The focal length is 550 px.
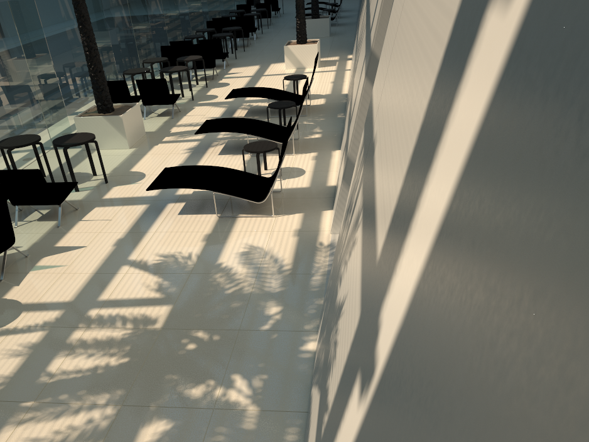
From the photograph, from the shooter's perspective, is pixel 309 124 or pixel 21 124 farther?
pixel 309 124

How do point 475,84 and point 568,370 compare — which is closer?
point 568,370

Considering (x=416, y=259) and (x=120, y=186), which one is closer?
(x=416, y=259)

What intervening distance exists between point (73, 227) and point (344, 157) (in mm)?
3999

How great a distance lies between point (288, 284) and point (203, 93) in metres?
10.3

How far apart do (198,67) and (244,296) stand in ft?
41.5

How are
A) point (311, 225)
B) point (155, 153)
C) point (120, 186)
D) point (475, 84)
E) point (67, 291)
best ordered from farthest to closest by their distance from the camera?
point (155, 153)
point (120, 186)
point (311, 225)
point (67, 291)
point (475, 84)

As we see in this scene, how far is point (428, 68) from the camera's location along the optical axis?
1870 millimetres

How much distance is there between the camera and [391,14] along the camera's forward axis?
419 centimetres

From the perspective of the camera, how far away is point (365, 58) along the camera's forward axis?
23.7 feet

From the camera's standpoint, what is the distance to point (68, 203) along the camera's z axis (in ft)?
27.5

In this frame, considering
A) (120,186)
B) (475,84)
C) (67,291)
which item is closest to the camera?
(475,84)

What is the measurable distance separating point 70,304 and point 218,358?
2.11 m

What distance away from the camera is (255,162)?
33.2 feet

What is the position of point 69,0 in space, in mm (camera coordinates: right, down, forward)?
(-4871, -4687, 12819)

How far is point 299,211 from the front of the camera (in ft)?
26.3

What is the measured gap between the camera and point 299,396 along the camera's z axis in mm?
4514

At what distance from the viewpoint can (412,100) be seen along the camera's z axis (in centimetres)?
208

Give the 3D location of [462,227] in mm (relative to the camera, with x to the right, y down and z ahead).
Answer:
(308, 13, 1021)

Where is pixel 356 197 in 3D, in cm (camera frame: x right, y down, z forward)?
(43, -16, 389)

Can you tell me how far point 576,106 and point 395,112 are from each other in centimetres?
195

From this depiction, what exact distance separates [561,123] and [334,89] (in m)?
14.5

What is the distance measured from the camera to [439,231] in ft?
3.91
